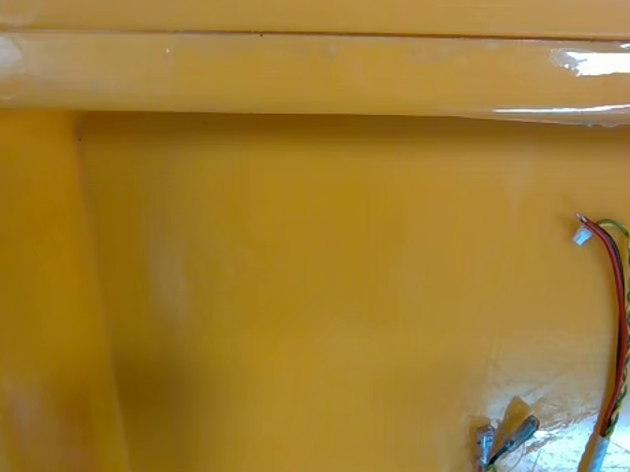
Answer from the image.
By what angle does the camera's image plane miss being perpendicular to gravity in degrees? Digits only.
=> 17
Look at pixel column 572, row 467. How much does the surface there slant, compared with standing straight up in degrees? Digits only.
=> 90
